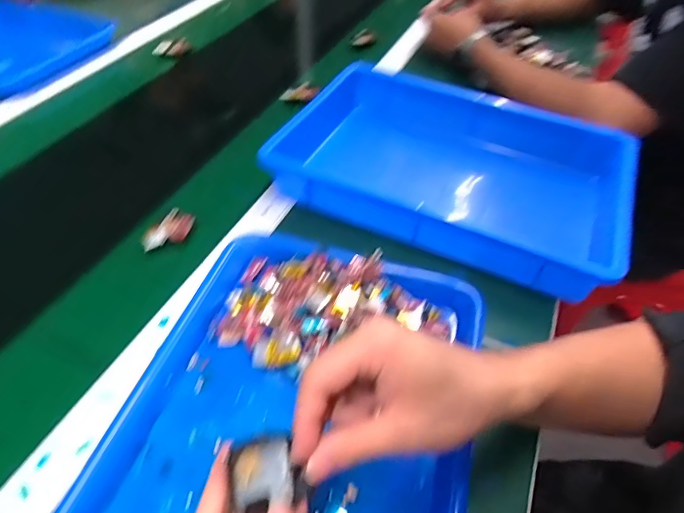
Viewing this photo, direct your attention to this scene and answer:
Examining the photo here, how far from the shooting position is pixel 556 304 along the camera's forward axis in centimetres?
44.8

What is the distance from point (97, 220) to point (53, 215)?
0.238 feet

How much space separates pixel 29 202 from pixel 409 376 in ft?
2.83

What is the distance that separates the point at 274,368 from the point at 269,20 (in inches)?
48.04

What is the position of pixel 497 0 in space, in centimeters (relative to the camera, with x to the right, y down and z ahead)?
(27.4, -45.2, 80.5)

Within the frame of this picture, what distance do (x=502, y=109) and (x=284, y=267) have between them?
0.35 meters

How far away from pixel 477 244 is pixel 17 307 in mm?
881

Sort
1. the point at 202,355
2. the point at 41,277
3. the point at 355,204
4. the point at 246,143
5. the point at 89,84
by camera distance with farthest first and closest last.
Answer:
the point at 41,277
the point at 89,84
the point at 246,143
the point at 355,204
the point at 202,355

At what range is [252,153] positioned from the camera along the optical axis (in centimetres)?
55.3

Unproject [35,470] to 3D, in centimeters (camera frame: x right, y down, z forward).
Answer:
(-22.0, 15.4, 32.8)

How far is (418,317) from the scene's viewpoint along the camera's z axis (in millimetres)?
410

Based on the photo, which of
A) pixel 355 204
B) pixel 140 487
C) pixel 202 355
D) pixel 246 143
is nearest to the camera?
pixel 140 487

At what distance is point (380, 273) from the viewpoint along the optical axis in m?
0.43

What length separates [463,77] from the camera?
77.2cm

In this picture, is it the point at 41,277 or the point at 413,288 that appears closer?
the point at 413,288

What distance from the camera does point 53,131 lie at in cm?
66.7

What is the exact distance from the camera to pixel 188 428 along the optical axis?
0.35m

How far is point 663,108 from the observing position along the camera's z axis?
542mm

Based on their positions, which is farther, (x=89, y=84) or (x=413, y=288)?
(x=89, y=84)

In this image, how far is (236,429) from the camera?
352 millimetres

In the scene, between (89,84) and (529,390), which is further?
(89,84)

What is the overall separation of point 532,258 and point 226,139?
4.005 ft

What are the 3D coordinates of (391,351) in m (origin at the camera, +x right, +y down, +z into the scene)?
(0.026, 0.050, 0.242)
